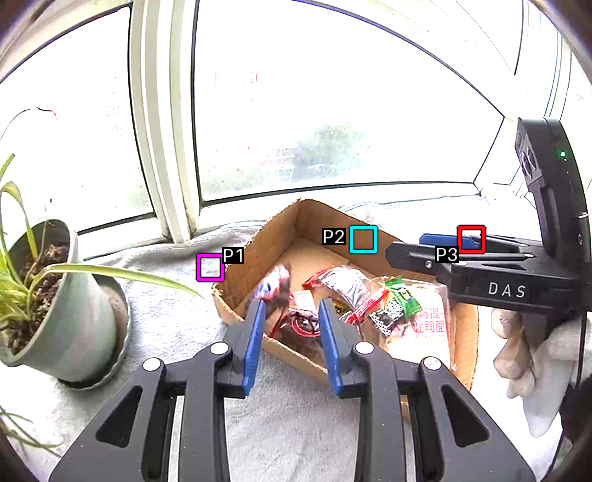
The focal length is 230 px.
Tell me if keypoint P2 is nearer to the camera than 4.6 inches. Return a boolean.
False
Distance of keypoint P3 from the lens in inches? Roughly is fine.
6 inches.
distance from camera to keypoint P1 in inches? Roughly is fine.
10 inches.
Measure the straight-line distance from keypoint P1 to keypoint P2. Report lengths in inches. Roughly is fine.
8 inches.
